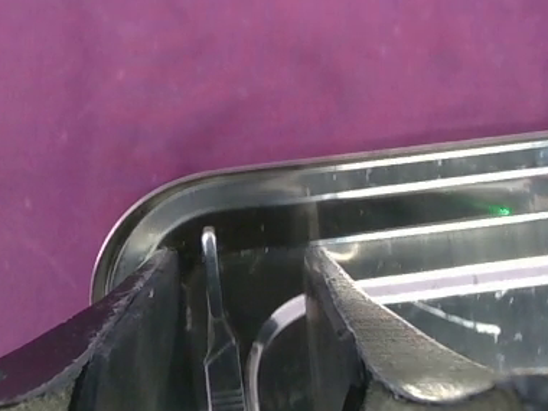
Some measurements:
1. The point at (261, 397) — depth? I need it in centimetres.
15.4 cm, roughly.
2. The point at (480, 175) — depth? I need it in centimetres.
15.2 cm, roughly.
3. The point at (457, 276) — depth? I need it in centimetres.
15.3 cm, roughly.
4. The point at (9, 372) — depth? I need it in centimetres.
7.4 cm, roughly.
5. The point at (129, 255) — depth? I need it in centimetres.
15.1 cm, roughly.
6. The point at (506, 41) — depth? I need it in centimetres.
15.1 cm, roughly.
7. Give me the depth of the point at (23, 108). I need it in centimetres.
It's roughly 15.4 cm from the lens.
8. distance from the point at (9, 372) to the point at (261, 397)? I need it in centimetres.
9.1 cm
